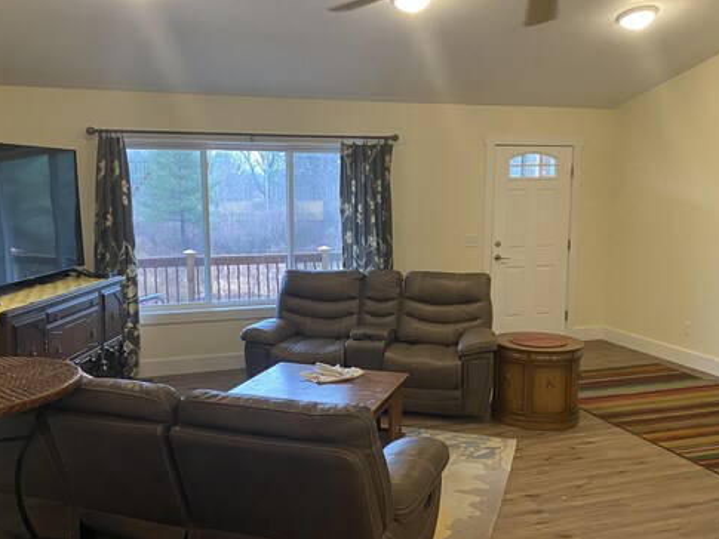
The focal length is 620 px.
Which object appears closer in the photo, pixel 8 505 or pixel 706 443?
pixel 8 505

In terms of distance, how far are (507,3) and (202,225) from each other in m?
3.06

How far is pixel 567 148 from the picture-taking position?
259 inches

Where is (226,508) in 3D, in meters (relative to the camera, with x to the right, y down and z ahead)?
(-0.43, 0.77, 1.98)

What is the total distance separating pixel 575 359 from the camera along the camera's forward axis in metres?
4.14

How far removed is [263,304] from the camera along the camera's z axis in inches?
228

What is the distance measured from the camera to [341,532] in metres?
1.87

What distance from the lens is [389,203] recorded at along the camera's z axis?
585cm

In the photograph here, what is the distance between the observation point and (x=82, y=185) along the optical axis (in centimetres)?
511

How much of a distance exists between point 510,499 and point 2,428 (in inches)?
92.2

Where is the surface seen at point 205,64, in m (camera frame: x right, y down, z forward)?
(-1.19, -1.58, 4.85)

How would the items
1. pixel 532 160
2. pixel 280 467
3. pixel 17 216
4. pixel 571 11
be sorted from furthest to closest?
1. pixel 532 160
2. pixel 571 11
3. pixel 17 216
4. pixel 280 467

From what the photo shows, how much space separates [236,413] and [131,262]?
12.0 ft

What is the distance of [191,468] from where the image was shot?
1.93 meters

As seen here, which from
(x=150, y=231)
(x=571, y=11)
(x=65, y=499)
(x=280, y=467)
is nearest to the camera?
(x=280, y=467)

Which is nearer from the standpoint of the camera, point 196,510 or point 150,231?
point 196,510

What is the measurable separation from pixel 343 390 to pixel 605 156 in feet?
15.1

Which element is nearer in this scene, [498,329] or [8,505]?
[8,505]

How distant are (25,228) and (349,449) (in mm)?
3088

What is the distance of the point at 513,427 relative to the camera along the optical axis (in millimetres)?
4191

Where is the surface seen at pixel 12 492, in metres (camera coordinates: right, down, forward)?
(-1.31, 0.85, 2.31)

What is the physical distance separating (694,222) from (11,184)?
548cm

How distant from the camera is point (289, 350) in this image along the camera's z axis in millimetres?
4475
